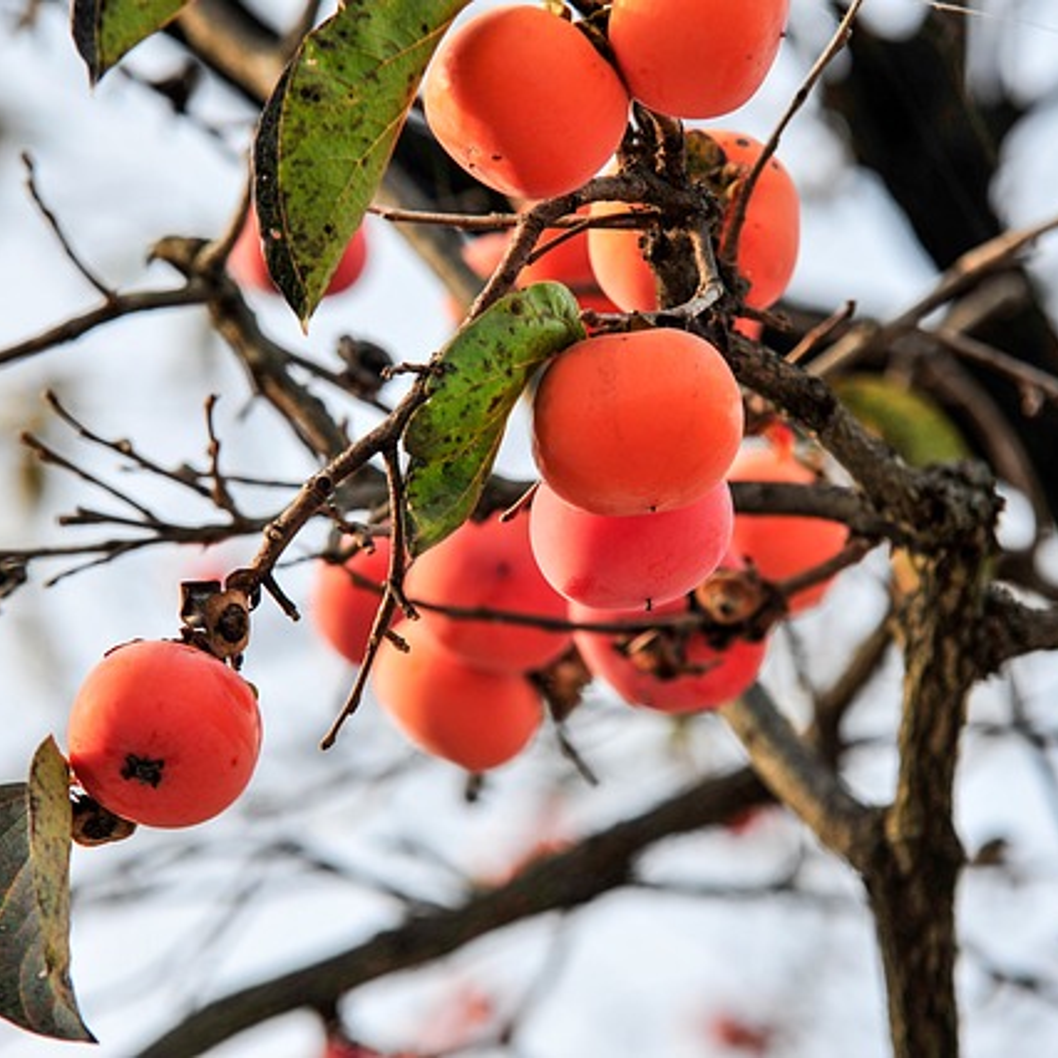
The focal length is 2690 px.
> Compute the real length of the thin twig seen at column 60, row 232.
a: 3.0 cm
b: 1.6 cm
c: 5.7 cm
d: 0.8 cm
c
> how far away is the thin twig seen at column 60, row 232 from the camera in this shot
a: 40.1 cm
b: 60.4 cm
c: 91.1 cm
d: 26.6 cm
c
